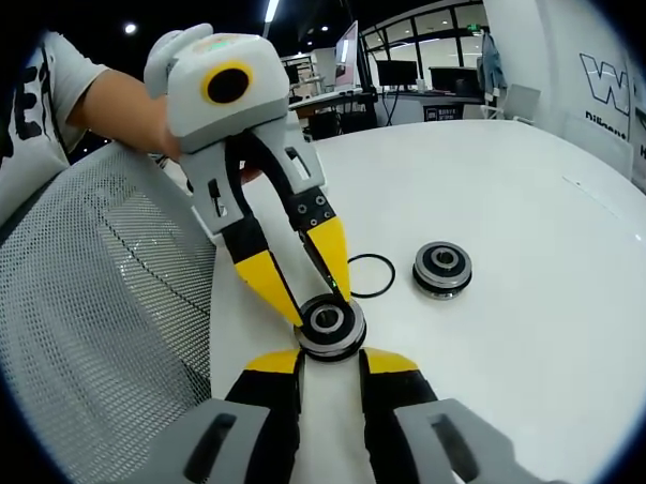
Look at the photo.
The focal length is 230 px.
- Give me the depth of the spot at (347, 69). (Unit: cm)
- 59.5 centimetres
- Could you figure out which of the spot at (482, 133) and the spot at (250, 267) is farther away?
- the spot at (482, 133)
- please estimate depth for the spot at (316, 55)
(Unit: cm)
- 381.8 centimetres
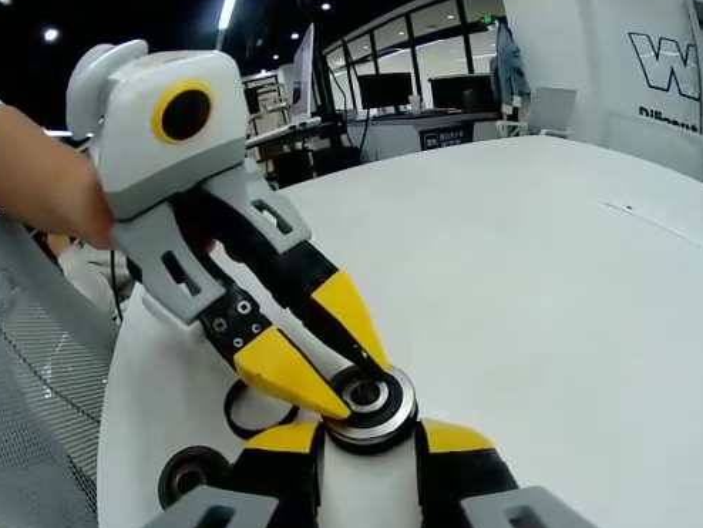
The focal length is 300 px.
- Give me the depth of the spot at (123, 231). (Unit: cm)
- 10.7 centimetres
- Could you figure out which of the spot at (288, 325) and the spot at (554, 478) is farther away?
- the spot at (288, 325)
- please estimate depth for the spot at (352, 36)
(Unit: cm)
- 405.7 centimetres
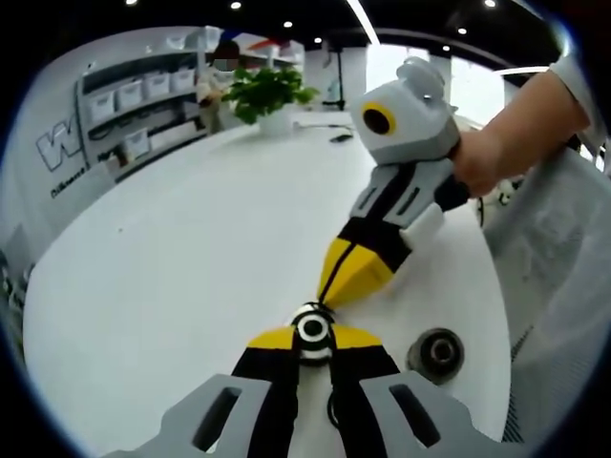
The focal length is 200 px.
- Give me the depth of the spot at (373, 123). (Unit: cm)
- 13.3 centimetres
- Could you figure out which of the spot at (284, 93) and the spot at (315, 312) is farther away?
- the spot at (284, 93)
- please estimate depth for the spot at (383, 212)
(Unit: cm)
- 15.2 centimetres
